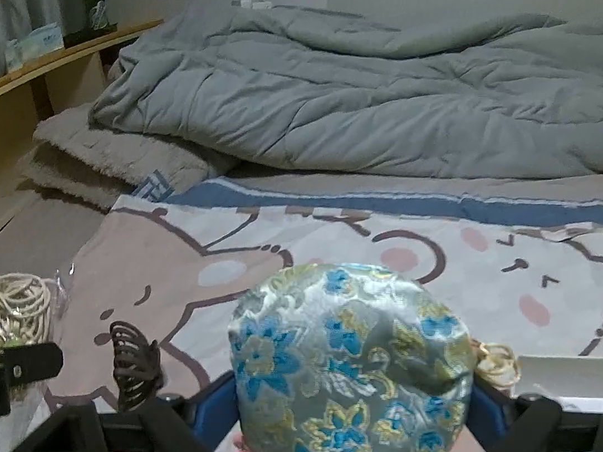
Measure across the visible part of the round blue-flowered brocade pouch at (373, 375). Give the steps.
Physical size ≈ 7.1 cm
Opposite edges: (234, 375), (473, 375)
Size in pixels = 473 - 234 = 239 px
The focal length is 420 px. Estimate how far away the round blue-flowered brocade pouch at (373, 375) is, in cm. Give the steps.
Depth = focal length × physical size / size in pixels = 420 × 7.1 / 239 = 12.5 cm
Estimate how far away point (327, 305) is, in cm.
11.8
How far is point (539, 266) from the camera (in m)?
0.47
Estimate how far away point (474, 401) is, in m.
0.11
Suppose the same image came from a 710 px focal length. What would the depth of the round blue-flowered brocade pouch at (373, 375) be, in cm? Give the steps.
Depth = focal length × physical size / size in pixels = 710 × 7.1 / 239 = 21.1 cm
